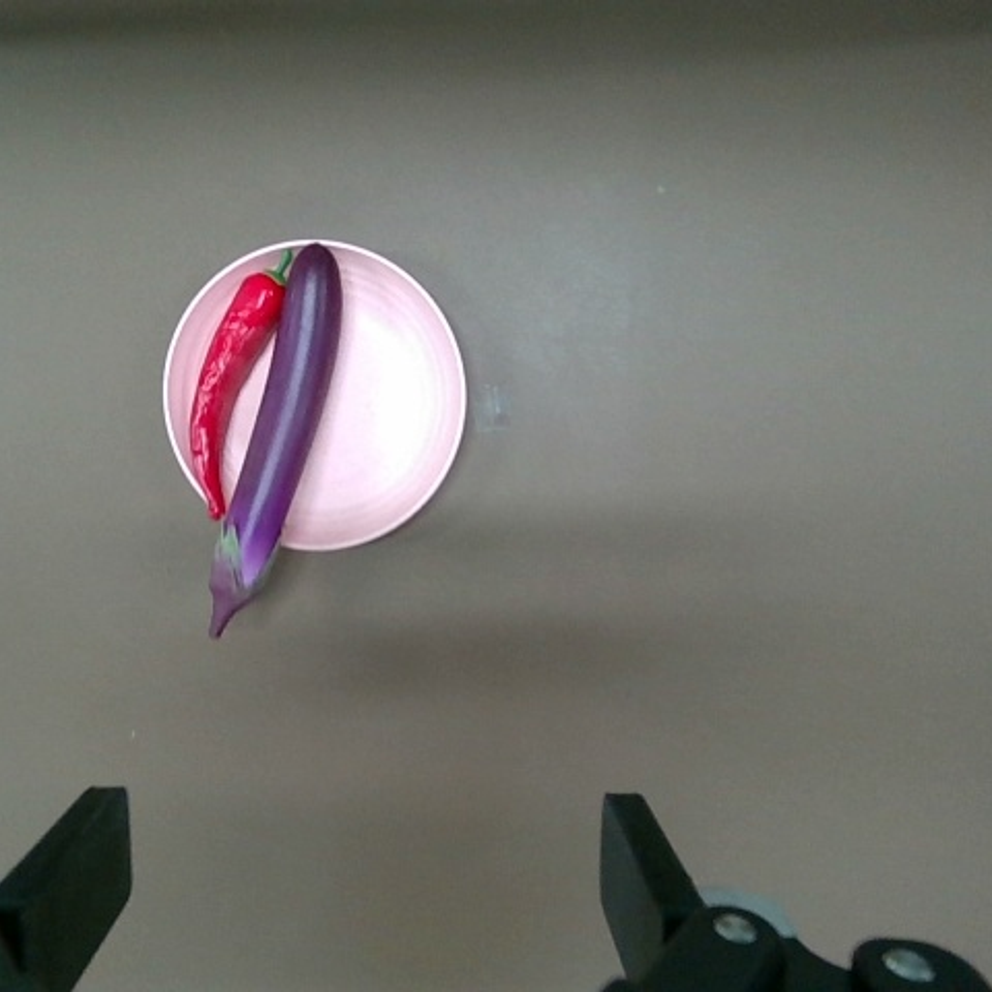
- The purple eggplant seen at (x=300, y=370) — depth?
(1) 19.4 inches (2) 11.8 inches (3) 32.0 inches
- 1
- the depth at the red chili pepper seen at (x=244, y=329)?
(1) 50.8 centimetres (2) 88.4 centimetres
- 1
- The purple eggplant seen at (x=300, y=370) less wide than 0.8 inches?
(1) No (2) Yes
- 1
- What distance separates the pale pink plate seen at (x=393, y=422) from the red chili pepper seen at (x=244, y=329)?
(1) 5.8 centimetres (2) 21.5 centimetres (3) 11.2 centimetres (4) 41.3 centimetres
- 3
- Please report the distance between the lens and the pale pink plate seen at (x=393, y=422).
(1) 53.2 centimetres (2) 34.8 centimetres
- 1
